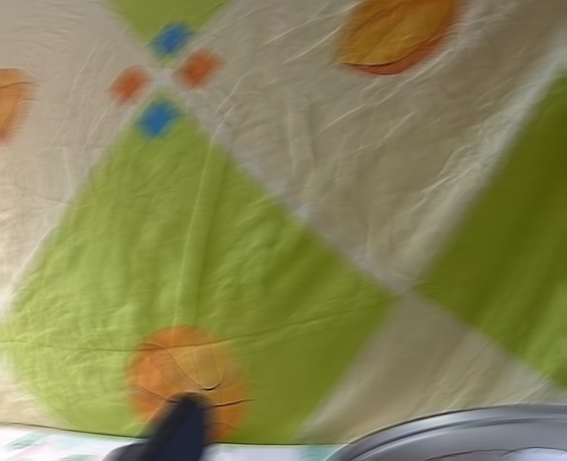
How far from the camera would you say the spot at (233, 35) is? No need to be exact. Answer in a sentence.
The camera is 0.50 m from the spot at (233, 35).

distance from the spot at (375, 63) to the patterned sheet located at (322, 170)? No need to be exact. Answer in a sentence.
They're about 0.13 m apart.

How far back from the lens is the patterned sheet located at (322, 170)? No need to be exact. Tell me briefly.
0.47 m, roughly.

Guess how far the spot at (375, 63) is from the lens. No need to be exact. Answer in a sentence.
It's 0.46 m away.

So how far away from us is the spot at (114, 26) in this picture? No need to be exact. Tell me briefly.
0.53 m, roughly.

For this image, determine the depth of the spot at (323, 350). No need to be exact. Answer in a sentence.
Its depth is about 0.47 m.

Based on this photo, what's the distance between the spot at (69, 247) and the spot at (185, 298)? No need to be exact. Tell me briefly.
Straight line: 0.17 m.

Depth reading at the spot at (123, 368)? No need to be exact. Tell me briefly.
Around 0.50 m.

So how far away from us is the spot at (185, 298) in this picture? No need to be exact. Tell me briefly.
Around 0.48 m.

